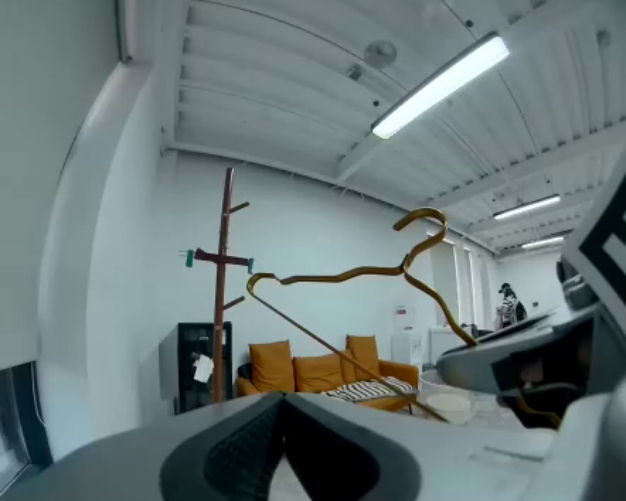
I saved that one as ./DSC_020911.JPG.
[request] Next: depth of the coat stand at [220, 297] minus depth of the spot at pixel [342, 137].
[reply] Around -158 cm
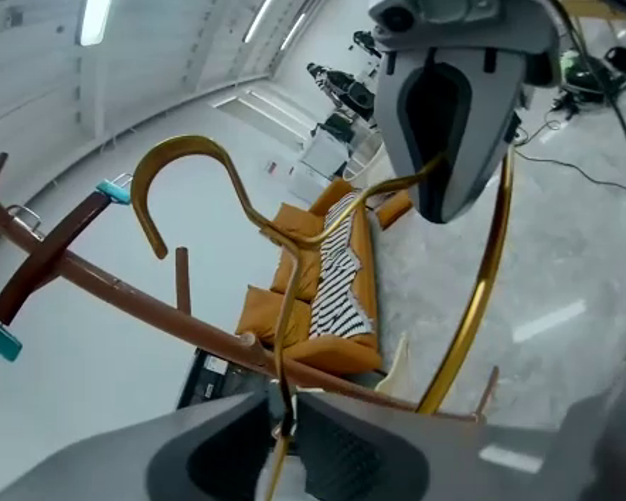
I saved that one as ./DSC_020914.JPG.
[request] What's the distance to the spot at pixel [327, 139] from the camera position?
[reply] Around 335 cm
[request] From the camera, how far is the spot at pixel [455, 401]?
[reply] Around 75 cm
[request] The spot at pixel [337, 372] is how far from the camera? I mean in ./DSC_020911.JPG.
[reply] Around 192 cm
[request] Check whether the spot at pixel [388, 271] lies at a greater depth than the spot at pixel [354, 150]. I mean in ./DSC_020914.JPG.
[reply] No
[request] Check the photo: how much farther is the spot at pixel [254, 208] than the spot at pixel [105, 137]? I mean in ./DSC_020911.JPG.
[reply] Around 150 cm
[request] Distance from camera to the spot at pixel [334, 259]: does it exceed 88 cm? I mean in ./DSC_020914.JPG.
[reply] Yes
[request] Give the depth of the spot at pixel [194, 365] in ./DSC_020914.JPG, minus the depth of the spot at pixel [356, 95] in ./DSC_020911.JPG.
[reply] -99 cm
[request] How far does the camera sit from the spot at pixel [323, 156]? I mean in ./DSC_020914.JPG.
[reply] Around 329 cm
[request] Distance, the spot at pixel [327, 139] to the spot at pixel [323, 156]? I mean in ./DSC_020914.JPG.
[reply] Around 33 cm
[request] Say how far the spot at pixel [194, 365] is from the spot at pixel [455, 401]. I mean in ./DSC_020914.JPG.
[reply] Around 121 cm
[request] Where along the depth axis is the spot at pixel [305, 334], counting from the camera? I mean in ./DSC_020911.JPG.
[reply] Around 206 cm
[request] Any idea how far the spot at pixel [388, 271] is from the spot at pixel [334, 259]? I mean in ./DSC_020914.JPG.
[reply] Around 42 cm
